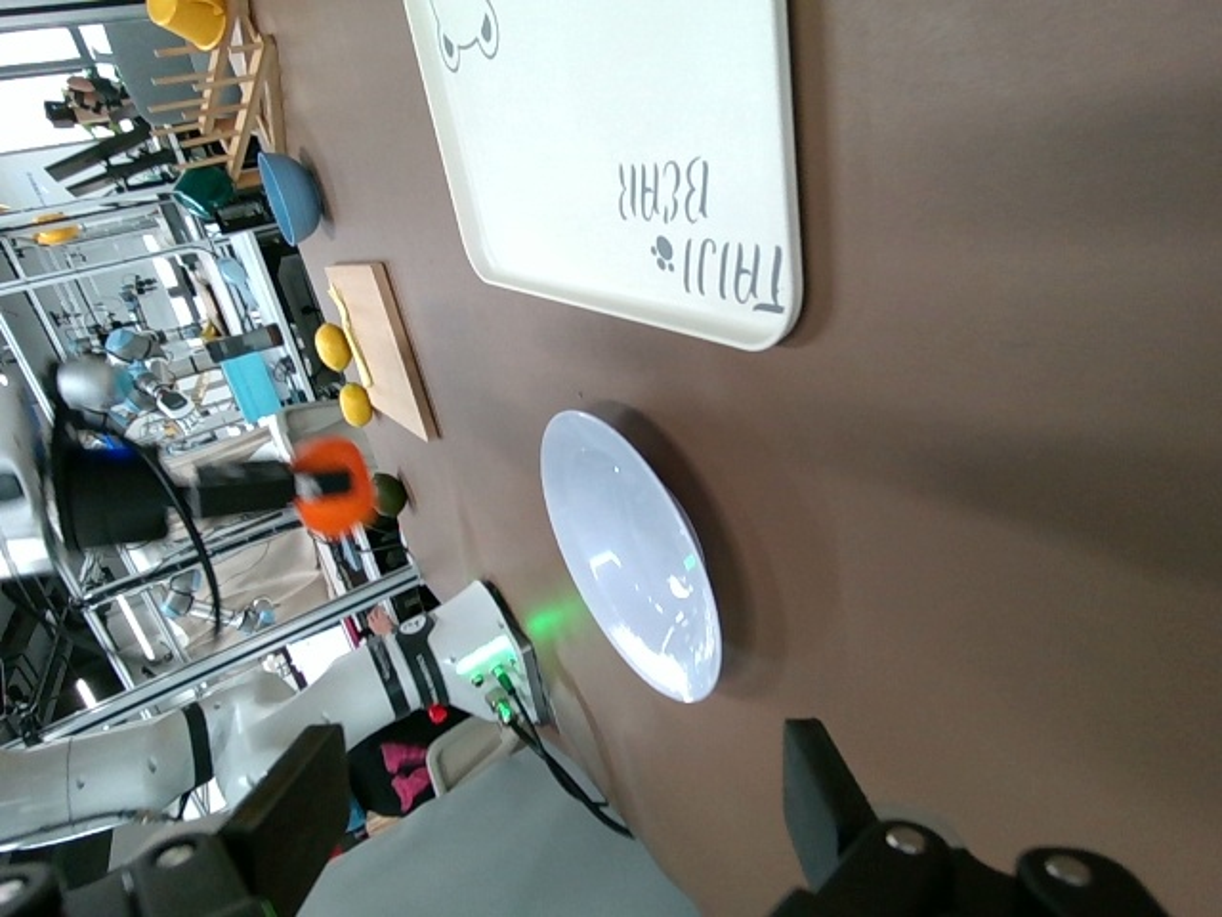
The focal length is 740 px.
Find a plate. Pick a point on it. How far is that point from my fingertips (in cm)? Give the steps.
Where the fingertips would meet: pixel (566, 730), depth ~ 16.4 cm
Plate: pixel (625, 539), depth ~ 56.5 cm
Forward = object depth - fingertip depth = 56.5 - 16.4 = 40.1 cm
Right of the fingertips ~ 1.8 cm
Down from the fingertips ~ 0.0 cm
Distance = sqrt(forward**2 + right**2 + down**2) = sqrt(40.1**2 + 1.8**2 + 0.0**2) = 40.1 cm
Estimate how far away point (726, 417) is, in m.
0.411
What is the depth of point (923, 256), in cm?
26.7
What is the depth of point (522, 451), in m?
0.731
